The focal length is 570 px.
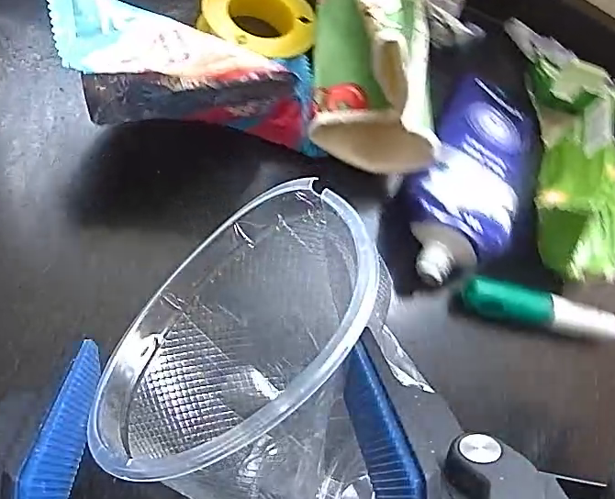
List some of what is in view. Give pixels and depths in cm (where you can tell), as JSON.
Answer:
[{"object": "crumpled clear plastic cup", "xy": [259, 369]}, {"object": "yellow tape spool", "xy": [259, 16], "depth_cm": 26.2}, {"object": "green carton", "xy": [373, 48]}, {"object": "blue tube", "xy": [473, 167], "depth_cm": 25.6}, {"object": "green marker", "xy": [532, 309], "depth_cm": 24.5}, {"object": "snack wrapper", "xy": [174, 71], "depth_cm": 16.8}]

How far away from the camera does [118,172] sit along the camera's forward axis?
0.21m

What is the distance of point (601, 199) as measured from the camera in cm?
24.8

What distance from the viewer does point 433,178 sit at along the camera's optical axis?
0.24 meters

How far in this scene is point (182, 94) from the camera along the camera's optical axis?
0.18m

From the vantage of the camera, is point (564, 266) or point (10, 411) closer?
point (10, 411)

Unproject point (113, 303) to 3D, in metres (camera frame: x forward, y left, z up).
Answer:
(0.194, 0.069, -0.020)

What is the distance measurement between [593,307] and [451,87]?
0.471ft

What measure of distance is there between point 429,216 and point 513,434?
0.10 metres

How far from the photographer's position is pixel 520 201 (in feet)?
0.94

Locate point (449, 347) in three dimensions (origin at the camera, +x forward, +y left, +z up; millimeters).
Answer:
(236, -62, -42)

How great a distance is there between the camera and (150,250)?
206 millimetres

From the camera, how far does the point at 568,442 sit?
24.0 cm

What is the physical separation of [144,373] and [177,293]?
0.081 feet

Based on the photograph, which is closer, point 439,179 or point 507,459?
point 507,459

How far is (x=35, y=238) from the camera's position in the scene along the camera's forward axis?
192 millimetres

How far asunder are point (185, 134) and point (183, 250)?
0.178 ft

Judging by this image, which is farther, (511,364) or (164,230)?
(511,364)
